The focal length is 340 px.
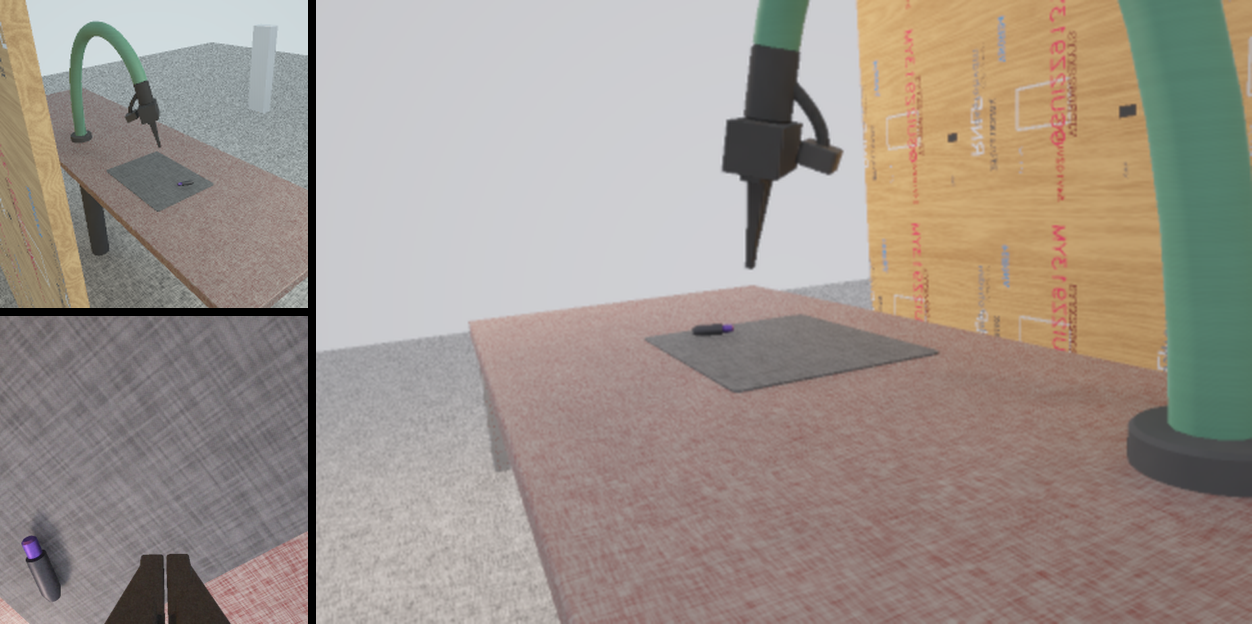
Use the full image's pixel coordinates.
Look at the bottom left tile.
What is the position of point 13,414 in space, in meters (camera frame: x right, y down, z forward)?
(-0.082, -0.033, 0.203)

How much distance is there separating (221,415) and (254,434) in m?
0.021

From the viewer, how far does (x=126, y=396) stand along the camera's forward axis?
190mm

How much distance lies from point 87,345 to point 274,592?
0.195 m

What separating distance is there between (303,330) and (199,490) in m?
0.100

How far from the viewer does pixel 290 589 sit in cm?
22.9

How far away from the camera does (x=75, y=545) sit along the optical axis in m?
0.235

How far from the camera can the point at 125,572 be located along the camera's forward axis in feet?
0.784

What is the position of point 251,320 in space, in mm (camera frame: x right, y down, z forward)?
(48, -73, 166)

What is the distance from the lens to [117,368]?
184 millimetres

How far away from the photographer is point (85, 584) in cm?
24.8

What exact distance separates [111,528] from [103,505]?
0.018 m

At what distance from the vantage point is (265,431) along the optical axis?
187 millimetres

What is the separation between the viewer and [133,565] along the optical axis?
0.235 metres

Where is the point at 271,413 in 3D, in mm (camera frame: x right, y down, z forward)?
(63, -30, 183)

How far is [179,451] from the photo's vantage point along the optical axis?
0.198m
